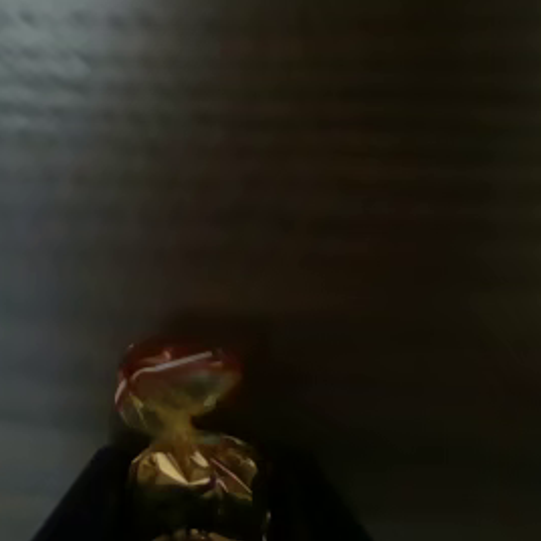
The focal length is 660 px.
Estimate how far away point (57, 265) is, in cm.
9.0
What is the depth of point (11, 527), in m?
0.103
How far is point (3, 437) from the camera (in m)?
0.099
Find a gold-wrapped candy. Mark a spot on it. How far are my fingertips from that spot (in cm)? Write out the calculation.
Where the fingertips would meet: pixel (218, 451), depth ≈ 9.9 cm
Gold-wrapped candy: pixel (194, 473), depth ≈ 8.1 cm
Forward = object depth − fingertip depth = 8.1 − 9.9 = -1.8 cm
Right of the fingertips ≈ -0.3 cm
Down from the fingertips ≈ -0.3 cm
Straight-line distance = √(forward² + right² + down²) = √((-1.8)² + (-0.3)² + (-0.3)²) = 1.8 cm
